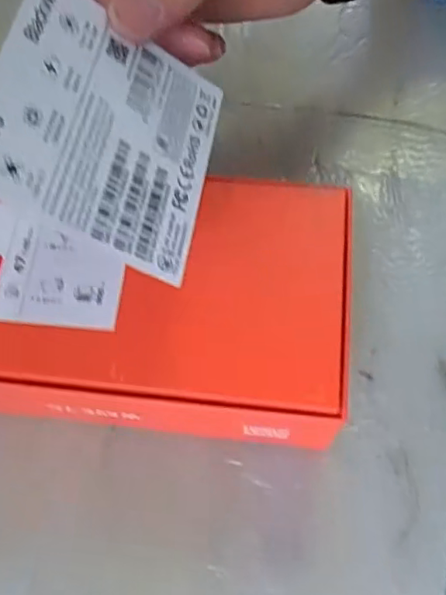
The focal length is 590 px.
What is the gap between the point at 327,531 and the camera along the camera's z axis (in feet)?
0.762

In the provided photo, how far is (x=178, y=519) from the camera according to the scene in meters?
0.234

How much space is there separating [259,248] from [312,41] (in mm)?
173

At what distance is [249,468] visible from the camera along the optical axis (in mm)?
242

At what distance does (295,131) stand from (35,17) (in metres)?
0.172

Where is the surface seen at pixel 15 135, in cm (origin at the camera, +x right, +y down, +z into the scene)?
(-5.6, -4.4, 15.6)

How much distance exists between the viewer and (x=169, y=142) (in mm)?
189

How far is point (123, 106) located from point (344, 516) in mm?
174

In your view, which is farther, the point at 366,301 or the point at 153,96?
the point at 366,301

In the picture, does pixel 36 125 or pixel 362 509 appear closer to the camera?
pixel 36 125

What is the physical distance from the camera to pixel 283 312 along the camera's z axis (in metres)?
0.207

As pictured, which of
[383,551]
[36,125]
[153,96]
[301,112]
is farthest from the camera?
[301,112]

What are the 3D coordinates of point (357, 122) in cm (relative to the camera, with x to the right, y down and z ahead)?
(7.1, -9.2, 31.3)

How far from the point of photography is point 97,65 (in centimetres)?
17.8

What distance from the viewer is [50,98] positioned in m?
0.165

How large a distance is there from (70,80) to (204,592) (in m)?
0.188

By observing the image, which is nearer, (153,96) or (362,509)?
(153,96)

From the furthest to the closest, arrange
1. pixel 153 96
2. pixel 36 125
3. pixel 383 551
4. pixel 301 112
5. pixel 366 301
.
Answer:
1. pixel 301 112
2. pixel 366 301
3. pixel 383 551
4. pixel 153 96
5. pixel 36 125

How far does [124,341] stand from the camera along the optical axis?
0.204 m

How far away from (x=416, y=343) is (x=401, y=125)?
0.120m

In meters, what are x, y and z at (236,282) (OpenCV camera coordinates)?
(0.005, -0.005, 0.213)

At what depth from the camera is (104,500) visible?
0.776ft
